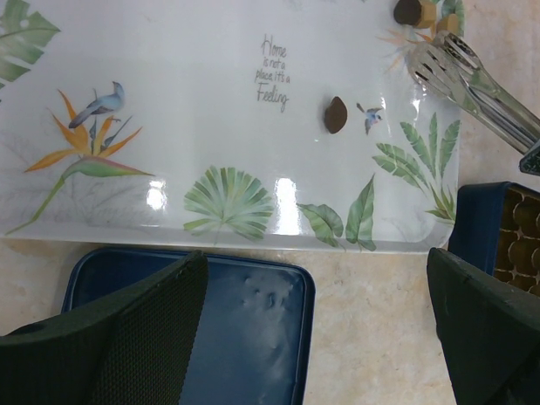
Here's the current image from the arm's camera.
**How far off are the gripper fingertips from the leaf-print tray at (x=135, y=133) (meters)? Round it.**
Roughly 0.20 meters.

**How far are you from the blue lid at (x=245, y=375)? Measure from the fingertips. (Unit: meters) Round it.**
Roughly 0.21 meters.

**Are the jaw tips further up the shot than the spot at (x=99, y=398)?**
Yes.

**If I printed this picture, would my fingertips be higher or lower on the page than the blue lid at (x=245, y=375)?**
Higher.

